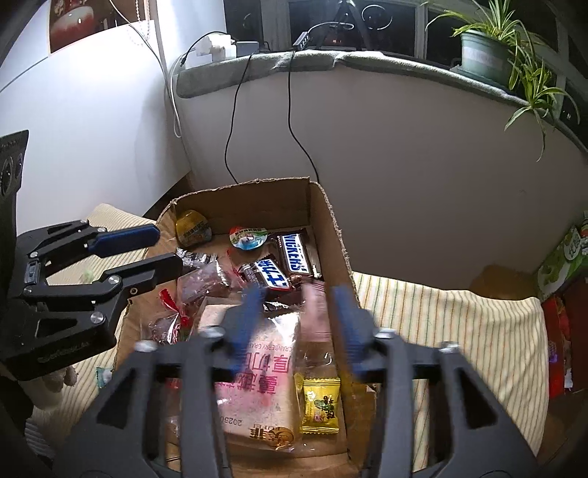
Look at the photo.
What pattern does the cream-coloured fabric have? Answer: The cream-coloured fabric has a pattern of stripes.
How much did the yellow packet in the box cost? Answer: The photo doesn't show what the yellow packet cost, so I can't tell.
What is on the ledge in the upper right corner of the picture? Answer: It is a potted plant with long, narrow leaves.
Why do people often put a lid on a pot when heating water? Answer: A lid keeps heat in, so the water boils sooner.
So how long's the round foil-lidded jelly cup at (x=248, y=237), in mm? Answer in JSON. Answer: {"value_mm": 41}
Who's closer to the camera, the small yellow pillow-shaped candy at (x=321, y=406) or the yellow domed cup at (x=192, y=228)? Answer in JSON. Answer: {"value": "small yellow pillow-shaped candy"}
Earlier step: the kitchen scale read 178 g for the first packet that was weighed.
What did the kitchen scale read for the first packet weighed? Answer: 178 g
